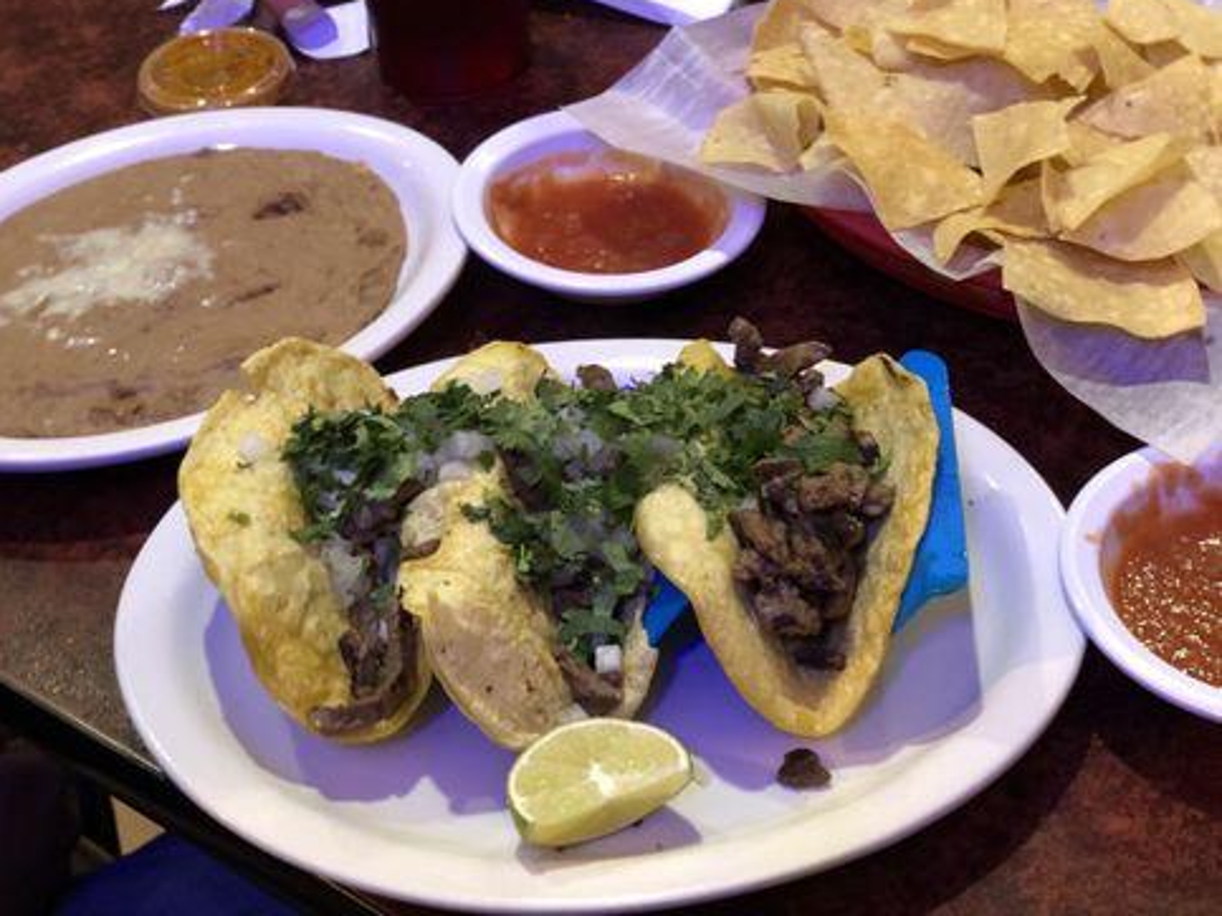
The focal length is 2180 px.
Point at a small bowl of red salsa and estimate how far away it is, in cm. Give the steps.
Pixel: (595, 213)
Edges: (456, 188), (750, 241)
Apparent size = sqrt((750 - 456)^2 + (241 - 188)^2) = 299 px
Real size ≈ 11.4 cm
Depth = focal length * real size / apparent size = 2180 * 11.4 / 299 = 83.1 cm
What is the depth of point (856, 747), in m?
0.642
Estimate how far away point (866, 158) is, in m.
0.776
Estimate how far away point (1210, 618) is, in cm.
64.7
